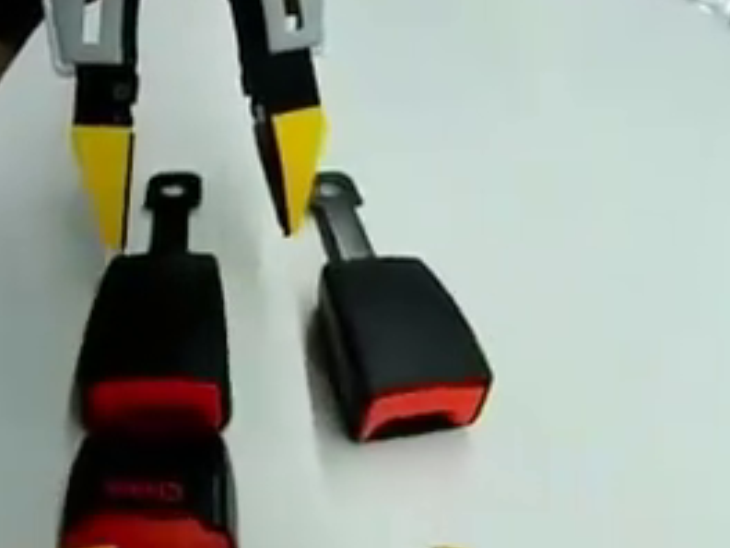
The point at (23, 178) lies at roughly 0.281 meters from the camera.
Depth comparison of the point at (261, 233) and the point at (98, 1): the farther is the point at (261, 233).
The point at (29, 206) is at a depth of 0.265 meters.
